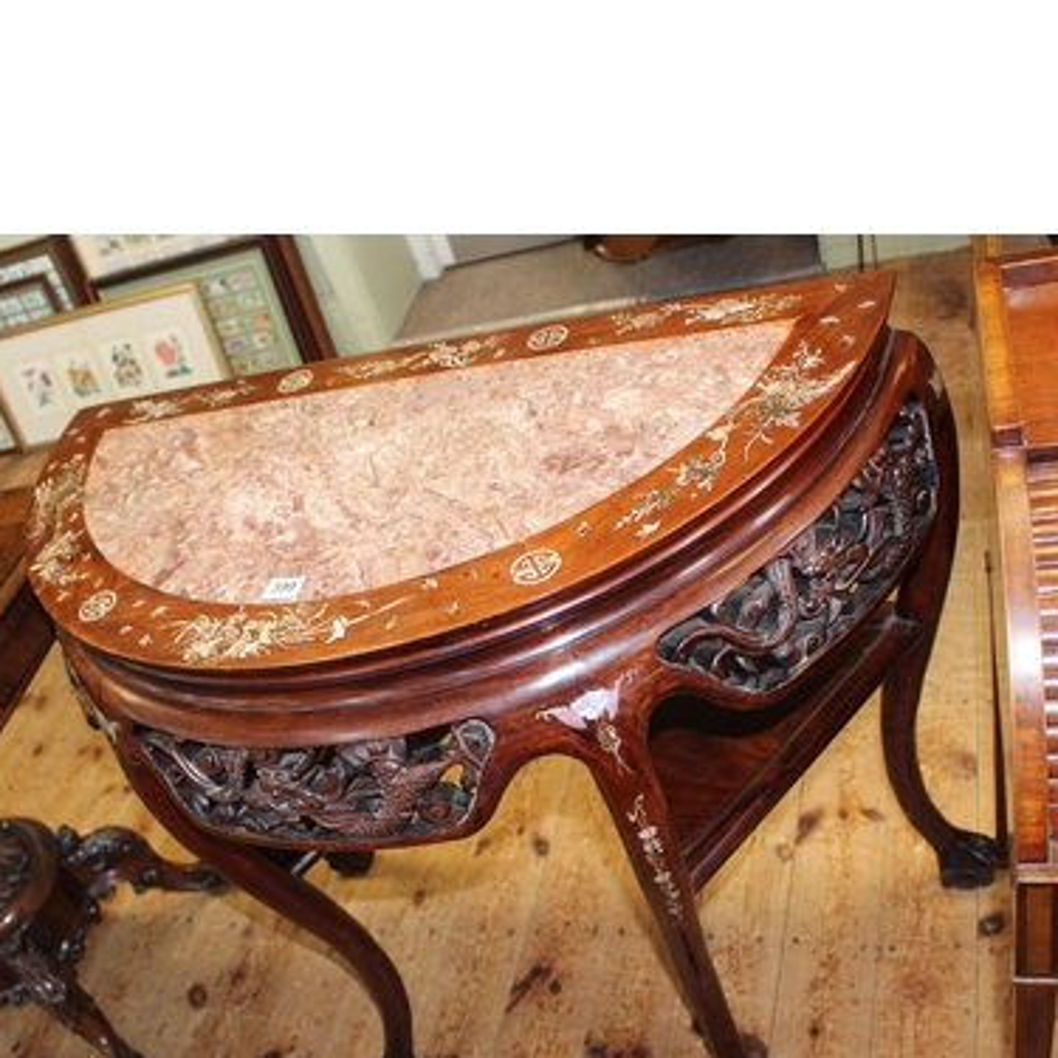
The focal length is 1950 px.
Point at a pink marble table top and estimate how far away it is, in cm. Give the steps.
Pixel: (402, 469)
Edge pixels: (97, 537), (780, 345)
Apparent size = sqrt((780 - 97)**2 + (537 - 345)**2) = 709 px
True size ~ 75.6 cm
Depth = focal length * true size / apparent size = 1950 * 75.6 / 709 = 207.9 cm
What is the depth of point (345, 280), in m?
3.900
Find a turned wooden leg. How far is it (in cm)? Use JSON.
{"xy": [692, 955], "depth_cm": 204.3}
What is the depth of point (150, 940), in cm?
278.4
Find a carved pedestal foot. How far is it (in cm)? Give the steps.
Pixel: (128, 864)
Edge pixels: (60, 847), (224, 884)
Apparent size = sqrt((224 - 60)**2 + (884 - 847)**2) = 168 px
True size ~ 23.3 cm
Depth = focal length * true size / apparent size = 1950 * 23.3 / 168 = 270.4 cm
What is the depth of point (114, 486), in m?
2.276
